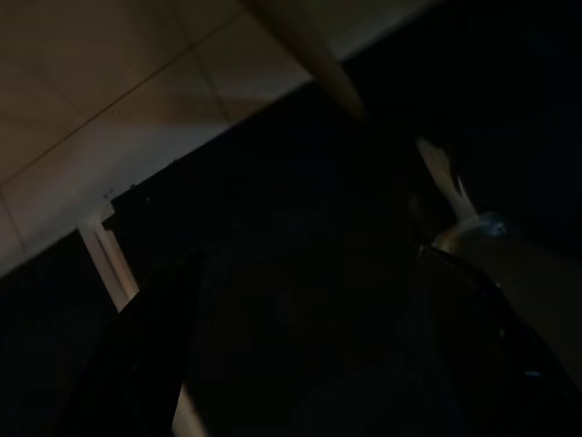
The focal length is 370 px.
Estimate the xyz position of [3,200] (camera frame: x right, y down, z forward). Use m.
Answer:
(-0.664, -0.042, 0.858)

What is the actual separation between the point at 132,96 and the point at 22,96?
28.8 centimetres

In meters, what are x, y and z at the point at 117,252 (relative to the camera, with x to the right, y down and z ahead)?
(-0.360, 0.070, 0.773)

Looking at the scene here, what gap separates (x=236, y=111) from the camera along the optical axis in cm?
70.0

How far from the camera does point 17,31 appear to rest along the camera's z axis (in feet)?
2.782

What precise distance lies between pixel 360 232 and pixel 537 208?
272 mm

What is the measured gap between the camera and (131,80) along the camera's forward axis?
0.780m

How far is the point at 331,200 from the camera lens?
25.46 inches

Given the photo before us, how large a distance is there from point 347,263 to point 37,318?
0.706 m

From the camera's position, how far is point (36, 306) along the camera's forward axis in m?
0.835

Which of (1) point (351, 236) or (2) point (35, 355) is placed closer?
(1) point (351, 236)

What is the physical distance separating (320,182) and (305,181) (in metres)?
0.028

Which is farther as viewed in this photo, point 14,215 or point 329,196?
point 14,215

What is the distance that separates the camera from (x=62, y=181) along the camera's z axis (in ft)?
2.686

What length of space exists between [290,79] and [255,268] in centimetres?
34.9

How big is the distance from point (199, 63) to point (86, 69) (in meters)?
0.276

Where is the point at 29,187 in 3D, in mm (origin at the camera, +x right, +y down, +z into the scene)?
(-593, -71, 843)

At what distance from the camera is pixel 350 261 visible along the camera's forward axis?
643mm

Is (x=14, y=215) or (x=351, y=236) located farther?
(x=14, y=215)

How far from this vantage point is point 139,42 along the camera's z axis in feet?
2.546

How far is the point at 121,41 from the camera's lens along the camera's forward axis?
31.04 inches
